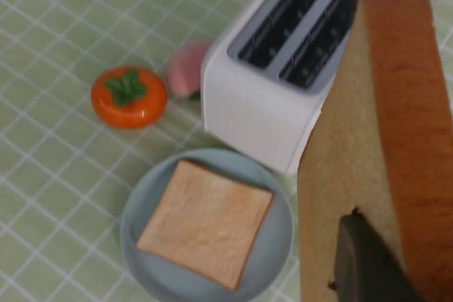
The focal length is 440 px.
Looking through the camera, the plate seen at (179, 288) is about 0.464m away.
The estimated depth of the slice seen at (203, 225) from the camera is 0.459m.
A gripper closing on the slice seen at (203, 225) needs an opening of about 0.110m.
